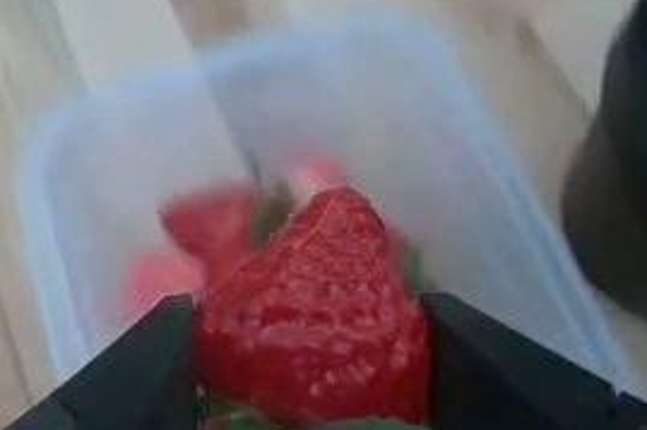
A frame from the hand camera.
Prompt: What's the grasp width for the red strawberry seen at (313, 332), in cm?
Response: 2.6

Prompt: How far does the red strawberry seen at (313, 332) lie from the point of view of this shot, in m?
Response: 0.090

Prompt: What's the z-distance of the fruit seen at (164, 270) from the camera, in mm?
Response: 251

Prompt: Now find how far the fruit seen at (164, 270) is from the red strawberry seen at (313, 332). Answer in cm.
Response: 16.4

